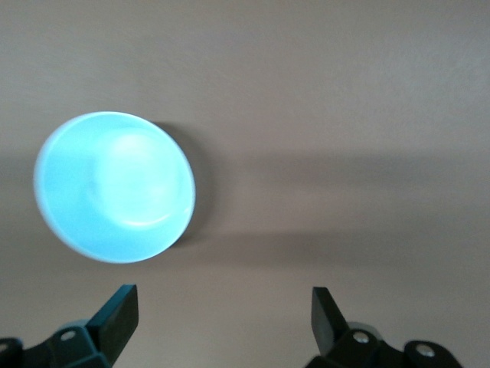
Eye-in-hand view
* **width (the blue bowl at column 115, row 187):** 4.7 inches
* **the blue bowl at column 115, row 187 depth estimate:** 10.4 inches
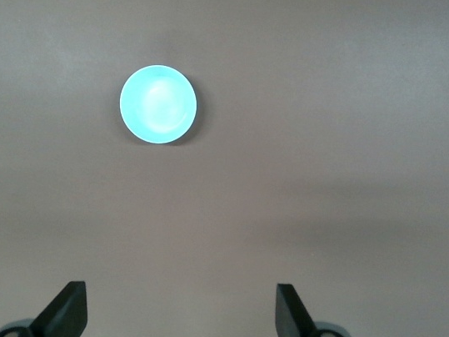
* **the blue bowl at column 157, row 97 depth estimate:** 21.0 inches
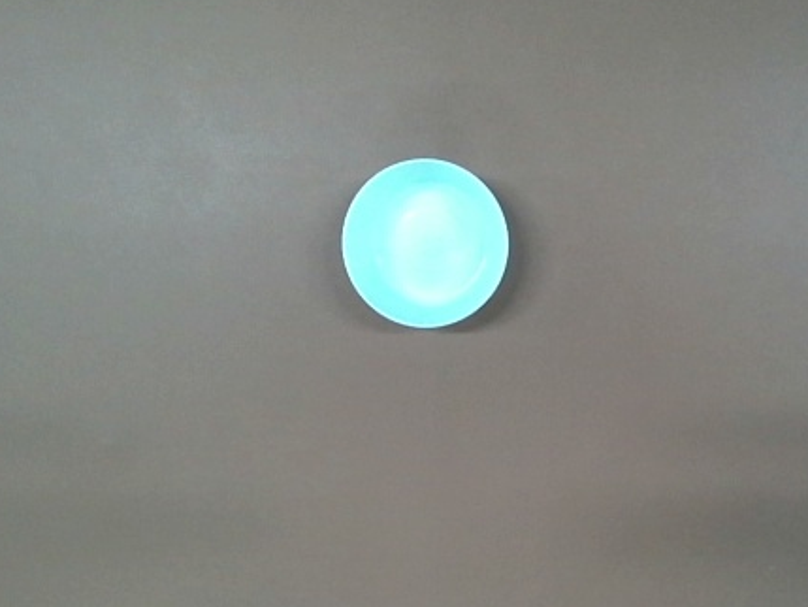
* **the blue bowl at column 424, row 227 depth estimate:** 21.9 inches
